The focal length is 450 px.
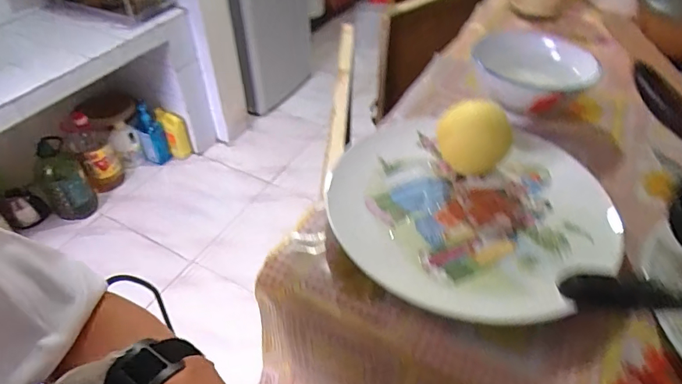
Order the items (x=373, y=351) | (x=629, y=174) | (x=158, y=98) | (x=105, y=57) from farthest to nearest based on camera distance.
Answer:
(x=158, y=98) > (x=105, y=57) > (x=629, y=174) > (x=373, y=351)

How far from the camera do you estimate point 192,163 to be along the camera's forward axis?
215.6 centimetres

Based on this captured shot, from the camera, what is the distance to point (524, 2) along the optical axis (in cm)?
84.0

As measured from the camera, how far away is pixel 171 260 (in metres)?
1.72

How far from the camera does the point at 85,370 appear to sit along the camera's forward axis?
28.2 cm

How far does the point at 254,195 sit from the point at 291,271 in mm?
1644

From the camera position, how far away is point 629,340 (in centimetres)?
34.7

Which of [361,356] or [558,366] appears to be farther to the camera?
[361,356]

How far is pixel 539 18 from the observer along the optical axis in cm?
84.3

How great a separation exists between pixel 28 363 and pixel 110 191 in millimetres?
1996

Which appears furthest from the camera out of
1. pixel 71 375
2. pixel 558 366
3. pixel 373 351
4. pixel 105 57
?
pixel 105 57

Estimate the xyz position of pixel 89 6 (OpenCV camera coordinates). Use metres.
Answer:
(-0.957, -0.705, 1.701)

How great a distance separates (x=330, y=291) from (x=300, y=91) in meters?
2.44

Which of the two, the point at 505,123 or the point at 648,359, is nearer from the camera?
the point at 648,359

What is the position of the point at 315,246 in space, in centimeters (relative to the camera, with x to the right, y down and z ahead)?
(-2.4, 5.2, 43.0)

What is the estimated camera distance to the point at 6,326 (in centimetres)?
25.2

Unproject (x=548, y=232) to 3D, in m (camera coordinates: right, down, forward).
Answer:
(0.196, 0.038, 0.423)

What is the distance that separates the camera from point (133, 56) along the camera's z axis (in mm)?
1873

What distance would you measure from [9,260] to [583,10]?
3.103 feet

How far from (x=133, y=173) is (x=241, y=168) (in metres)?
0.50

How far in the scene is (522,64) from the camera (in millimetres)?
616

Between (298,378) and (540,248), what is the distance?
0.28m
